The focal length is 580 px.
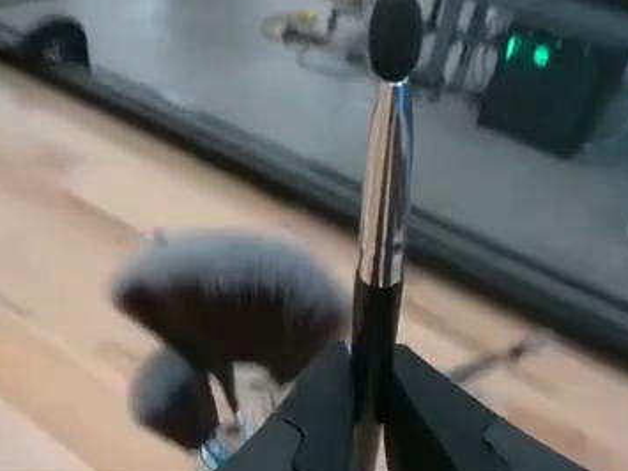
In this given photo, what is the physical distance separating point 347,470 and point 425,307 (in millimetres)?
299

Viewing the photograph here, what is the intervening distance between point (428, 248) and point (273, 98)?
233.2cm

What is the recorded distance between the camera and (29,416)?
25.1 cm

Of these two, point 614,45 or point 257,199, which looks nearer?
point 257,199

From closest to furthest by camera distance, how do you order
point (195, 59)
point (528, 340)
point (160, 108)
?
point (528, 340) → point (160, 108) → point (195, 59)

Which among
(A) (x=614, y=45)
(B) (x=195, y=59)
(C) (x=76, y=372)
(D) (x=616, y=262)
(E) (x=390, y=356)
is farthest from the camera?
(B) (x=195, y=59)

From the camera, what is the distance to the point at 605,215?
7.444 feet

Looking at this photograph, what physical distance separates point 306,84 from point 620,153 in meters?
1.517

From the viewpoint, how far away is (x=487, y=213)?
214.3 centimetres

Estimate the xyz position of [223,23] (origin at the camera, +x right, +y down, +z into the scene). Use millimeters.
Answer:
(-502, -1172, 3246)

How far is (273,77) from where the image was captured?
2.782 metres

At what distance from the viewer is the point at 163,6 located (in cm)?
331.2

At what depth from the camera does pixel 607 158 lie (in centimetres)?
270.6

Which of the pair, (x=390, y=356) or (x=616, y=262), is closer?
(x=390, y=356)

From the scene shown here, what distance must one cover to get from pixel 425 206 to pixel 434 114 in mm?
834

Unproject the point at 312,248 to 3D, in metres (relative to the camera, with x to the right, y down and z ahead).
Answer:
(-0.001, 0.009, 0.383)

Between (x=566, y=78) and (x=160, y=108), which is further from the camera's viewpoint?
(x=566, y=78)

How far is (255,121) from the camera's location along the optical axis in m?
2.415

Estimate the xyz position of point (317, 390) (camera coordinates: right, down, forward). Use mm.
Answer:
(1, 22, 82)

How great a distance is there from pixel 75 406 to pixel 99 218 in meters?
0.147

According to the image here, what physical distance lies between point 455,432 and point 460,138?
265.8cm

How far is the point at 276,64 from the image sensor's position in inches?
114.16

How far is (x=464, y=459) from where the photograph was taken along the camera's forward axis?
0.062 metres
